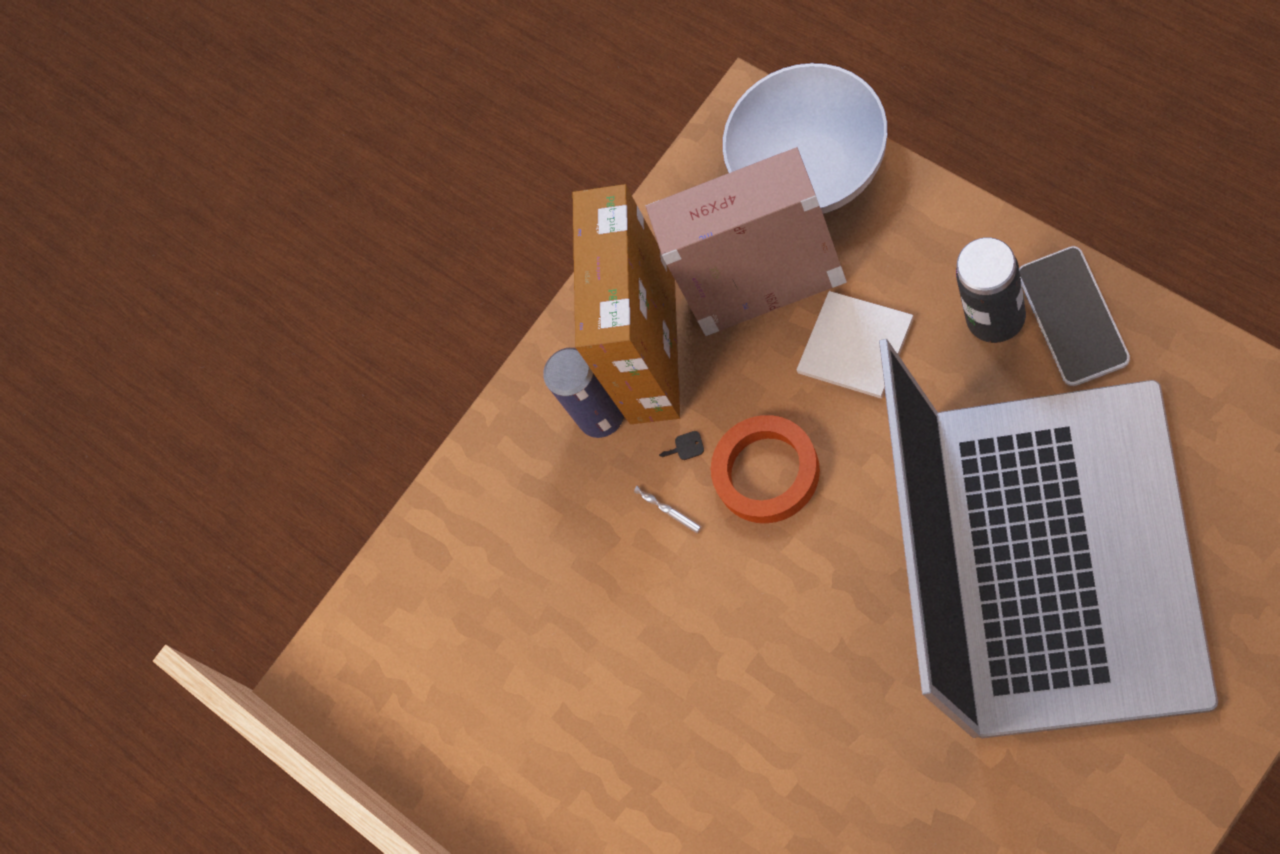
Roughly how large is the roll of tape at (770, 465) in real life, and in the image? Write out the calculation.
True size ≈ 10.9 cm
Endpoints: (717, 493), (812, 445)
Size in the image = √((812 − 717)² + (493 − 445)²) = 106 px
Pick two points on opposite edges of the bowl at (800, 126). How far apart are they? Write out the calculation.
True size ≈ 16.9 cm
Endpoints: (739, 100), (880, 161)
Size in the image = √((880 − 739)² + (161 − 100)²) = 154 px
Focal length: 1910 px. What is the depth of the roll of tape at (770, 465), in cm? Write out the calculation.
Distance from the camera = focal length × true size ÷ size in the image = 1910 × 10.9 ÷ 106 = 196.4 cm
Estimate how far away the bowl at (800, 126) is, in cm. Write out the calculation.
Distance from the camera = focal length × true size ÷ size in the image = 1910 × 16.9 ÷ 154 = 209.6 cm
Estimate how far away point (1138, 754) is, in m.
1.799
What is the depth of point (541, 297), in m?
3.019
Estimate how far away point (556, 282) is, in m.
3.022
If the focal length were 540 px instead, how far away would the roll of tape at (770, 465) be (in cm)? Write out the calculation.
Distance from the camera = focal length × true size ÷ size in the image = 540 × 10.9 ÷ 106 = 55.5 cm
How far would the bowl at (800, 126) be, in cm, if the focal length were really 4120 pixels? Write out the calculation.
Distance from the camera = focal length × true size ÷ size in the image = 4120 × 16.9 ÷ 154 = 452.1 cm
